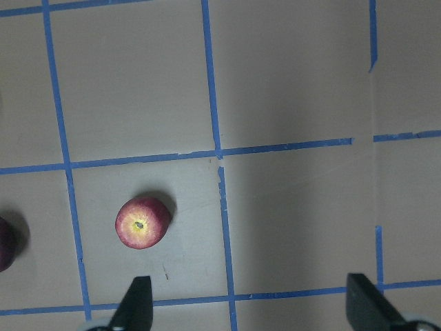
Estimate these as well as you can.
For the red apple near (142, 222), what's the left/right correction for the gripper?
left: 12.7 centimeters

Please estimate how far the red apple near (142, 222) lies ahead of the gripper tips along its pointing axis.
28.3 centimeters

